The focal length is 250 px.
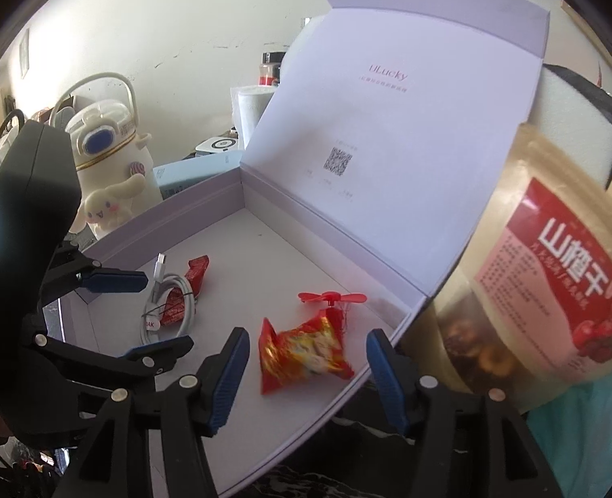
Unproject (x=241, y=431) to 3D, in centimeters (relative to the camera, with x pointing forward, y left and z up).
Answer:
(12.5, 4.2, -11.7)

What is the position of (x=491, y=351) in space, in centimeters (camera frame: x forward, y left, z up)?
(9.7, -9.9, -5.3)

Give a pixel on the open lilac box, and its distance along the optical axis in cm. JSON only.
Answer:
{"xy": [119, 240], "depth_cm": 17.9}

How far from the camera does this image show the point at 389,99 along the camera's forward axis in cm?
15.0

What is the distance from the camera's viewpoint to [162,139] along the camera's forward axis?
534 mm

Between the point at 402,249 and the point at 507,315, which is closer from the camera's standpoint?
the point at 507,315

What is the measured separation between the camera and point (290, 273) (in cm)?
21.6

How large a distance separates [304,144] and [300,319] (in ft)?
0.462

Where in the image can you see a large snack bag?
(543, 278)

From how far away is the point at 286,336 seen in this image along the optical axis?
147 mm

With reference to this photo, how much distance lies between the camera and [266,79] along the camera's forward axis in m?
0.322

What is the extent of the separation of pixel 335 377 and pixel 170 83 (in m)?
0.634

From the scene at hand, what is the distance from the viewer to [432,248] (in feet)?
0.463

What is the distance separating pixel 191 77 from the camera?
397 millimetres

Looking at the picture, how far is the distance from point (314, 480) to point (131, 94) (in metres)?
0.338

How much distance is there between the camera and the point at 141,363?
0.095 meters

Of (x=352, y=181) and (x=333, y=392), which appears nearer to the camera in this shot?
(x=333, y=392)

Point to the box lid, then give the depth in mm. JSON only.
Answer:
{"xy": [390, 121], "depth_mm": 152}

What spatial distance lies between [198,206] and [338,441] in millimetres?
236

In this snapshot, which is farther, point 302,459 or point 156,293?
point 156,293
